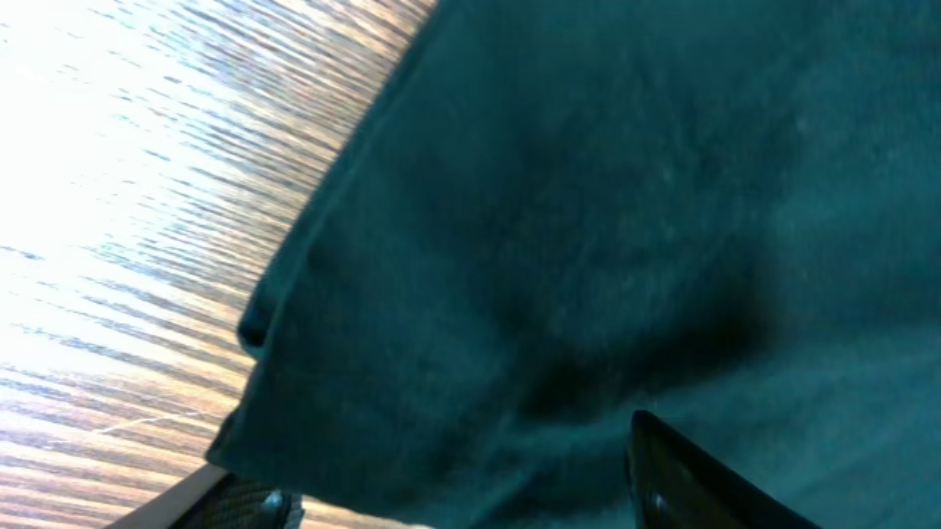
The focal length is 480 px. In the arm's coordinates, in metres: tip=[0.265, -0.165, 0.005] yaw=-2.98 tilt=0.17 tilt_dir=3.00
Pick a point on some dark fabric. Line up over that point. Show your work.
Dark fabric: pixel (615, 229)
Going straight down, the gripper lands at: (456, 379)
Offset right in the image ≈ 0.032 m
Offset up in the image ≈ 0.035 m
Image right, in the arm's axes = (cos(yaw), sin(yaw)) = (cos(-2.98), sin(-2.98)) = (-0.987, -0.161)
Image up, in the arm's axes = (-sin(yaw), cos(yaw)) = (0.161, -0.987)
Move = offset right × image right + offset up × image up = 0.032 × (-0.987, -0.161) + 0.035 × (0.161, -0.987) = (-0.026, -0.040) m
Goal = tip + move = (0.265, -0.165) + (-0.026, -0.040) = (0.239, -0.205) m
Distance to move = √((-0.026)² + (-0.040)²) = 0.048 m
Lined up before the move (within 0.02 m)? 0.048 ≥ 0.02, so no
